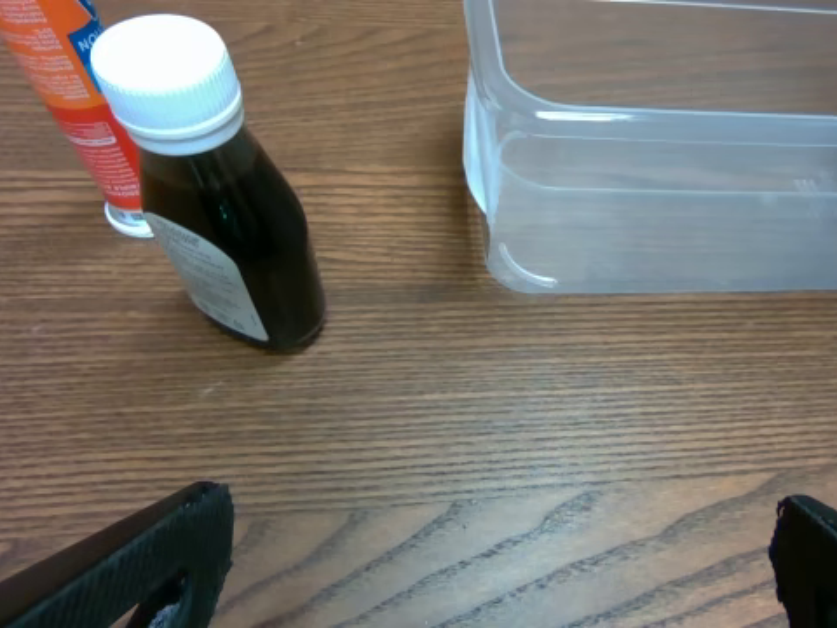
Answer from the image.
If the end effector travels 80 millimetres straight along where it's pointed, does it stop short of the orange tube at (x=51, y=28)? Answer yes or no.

Yes

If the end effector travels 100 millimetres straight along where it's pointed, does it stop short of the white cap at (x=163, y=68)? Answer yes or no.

No

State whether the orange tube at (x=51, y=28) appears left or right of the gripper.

Left

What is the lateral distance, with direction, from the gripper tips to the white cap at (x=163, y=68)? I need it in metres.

Left by 0.076 metres

